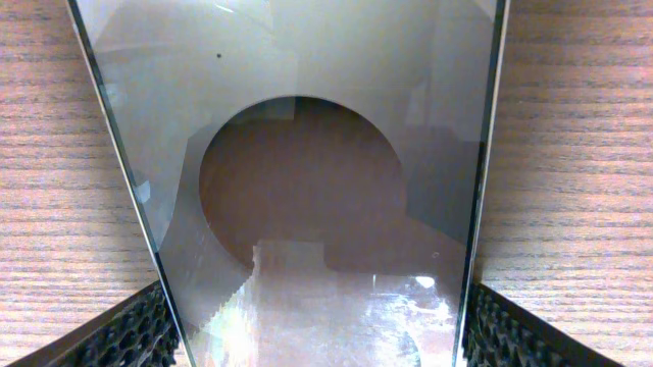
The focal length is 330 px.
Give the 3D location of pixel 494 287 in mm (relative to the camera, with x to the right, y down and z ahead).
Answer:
(47, 30, 94)

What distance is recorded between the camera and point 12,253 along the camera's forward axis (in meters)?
0.09

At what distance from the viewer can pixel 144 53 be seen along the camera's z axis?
6.6 cm

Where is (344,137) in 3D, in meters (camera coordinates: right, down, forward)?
(0.003, -0.010, 0.073)

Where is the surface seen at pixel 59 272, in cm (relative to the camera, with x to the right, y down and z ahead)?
(-7.8, 2.6, 9.5)

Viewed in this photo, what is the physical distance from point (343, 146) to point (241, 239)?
0.04 meters

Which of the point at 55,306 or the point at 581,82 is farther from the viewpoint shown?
the point at 55,306

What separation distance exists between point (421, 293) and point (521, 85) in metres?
0.06

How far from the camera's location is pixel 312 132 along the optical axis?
2.85 inches

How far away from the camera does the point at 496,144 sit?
7.7cm

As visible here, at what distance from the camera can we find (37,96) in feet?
0.25

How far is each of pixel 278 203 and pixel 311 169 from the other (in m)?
0.01

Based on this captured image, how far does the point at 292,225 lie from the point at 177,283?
0.04 metres

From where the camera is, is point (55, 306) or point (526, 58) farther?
point (55, 306)

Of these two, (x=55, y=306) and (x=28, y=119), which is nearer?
(x=28, y=119)

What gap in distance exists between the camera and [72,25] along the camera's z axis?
0.07 meters

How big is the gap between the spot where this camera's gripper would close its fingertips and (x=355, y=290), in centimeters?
1.2

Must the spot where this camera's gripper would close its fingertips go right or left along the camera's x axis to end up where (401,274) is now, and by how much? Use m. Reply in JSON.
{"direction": "right", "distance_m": 0.020}

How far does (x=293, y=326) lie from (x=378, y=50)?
7.5 centimetres

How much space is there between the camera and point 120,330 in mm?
69

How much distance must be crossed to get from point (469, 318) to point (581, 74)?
0.07 meters

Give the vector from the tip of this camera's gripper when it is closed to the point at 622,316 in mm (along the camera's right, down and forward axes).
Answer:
(89, 6, 3)

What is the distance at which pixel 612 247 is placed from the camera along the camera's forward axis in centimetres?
8.8

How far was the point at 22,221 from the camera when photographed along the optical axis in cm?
8.8
